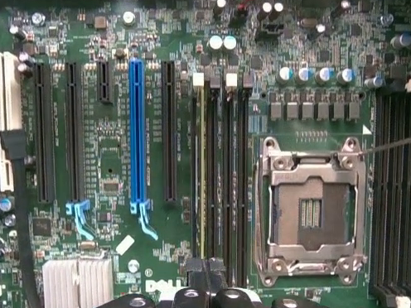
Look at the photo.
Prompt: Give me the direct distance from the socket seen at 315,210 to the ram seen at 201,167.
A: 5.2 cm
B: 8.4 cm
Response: B

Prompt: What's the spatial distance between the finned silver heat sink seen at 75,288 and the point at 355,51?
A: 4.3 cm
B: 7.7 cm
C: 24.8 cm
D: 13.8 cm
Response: C

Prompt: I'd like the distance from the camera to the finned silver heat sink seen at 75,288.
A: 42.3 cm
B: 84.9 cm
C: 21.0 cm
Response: C

